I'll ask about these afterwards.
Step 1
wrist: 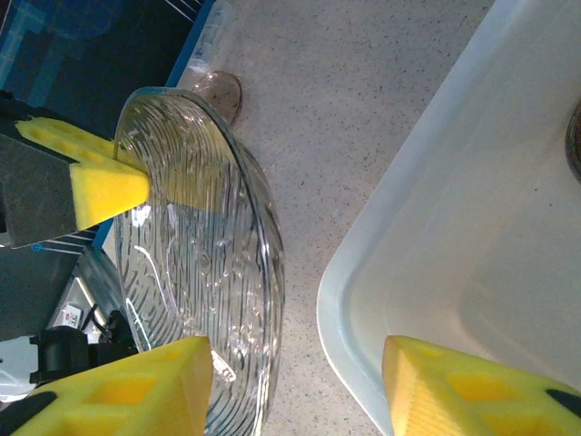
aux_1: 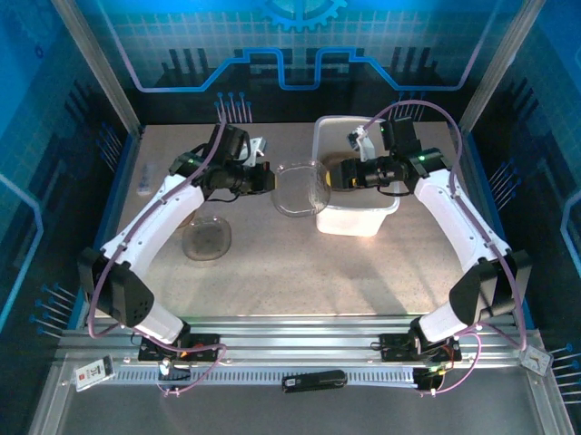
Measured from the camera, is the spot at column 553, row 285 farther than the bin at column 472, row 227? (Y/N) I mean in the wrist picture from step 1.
N
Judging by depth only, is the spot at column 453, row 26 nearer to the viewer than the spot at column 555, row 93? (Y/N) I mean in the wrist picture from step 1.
N
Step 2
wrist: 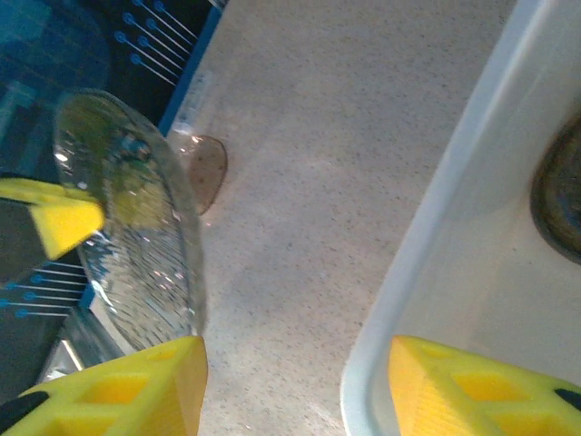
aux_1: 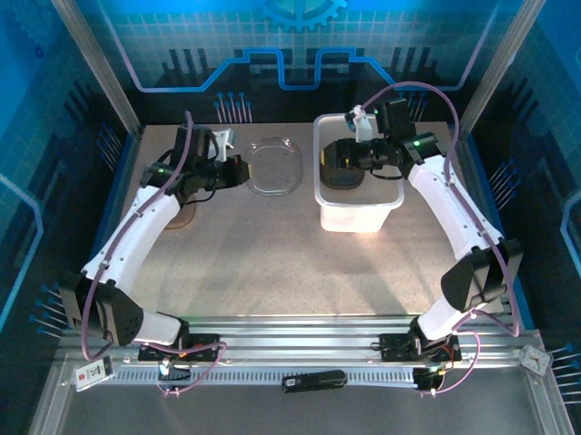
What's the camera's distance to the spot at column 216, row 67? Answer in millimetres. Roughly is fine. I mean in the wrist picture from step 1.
605
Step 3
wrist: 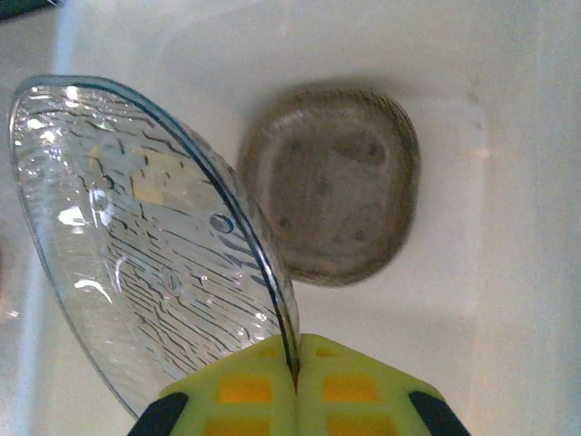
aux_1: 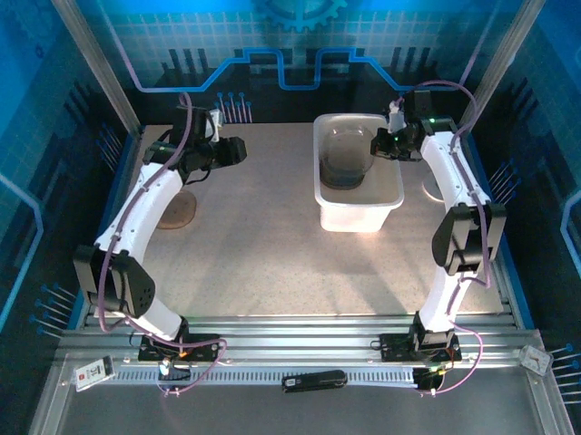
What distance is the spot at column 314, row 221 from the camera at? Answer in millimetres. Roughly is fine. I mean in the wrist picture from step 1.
414
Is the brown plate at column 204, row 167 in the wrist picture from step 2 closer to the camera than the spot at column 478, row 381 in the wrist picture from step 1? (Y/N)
N
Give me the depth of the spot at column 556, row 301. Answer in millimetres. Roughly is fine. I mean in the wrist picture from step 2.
289
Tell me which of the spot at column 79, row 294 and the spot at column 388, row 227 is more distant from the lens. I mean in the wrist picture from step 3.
spot at column 388, row 227
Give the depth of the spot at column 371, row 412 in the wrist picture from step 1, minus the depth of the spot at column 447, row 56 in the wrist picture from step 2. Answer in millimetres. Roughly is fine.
-241
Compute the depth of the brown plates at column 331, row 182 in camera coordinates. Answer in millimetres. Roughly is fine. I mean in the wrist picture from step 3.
280
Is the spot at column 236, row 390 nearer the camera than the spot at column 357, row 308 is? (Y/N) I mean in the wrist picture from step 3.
Y
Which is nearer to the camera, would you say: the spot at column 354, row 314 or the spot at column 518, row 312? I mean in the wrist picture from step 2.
spot at column 518, row 312
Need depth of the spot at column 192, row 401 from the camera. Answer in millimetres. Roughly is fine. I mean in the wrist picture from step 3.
61
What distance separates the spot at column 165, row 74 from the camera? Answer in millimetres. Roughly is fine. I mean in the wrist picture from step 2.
731
